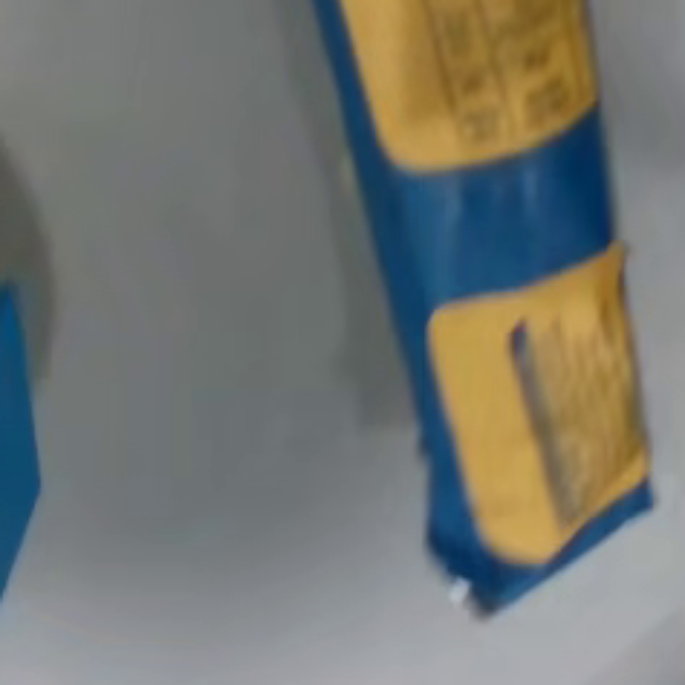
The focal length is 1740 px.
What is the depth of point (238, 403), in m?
0.301
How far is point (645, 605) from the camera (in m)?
0.319
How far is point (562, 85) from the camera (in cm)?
25.0
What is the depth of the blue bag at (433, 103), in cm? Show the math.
Physical size ≈ 3.8 cm
Edge pixels: (345, 122), (594, 71)
Size in pixels = √((594 - 345)² + (122 - 71)²) = 254 px
Distance = focal length × physical size / size in pixels = 1740 × 3.8 / 254 = 26.0 cm
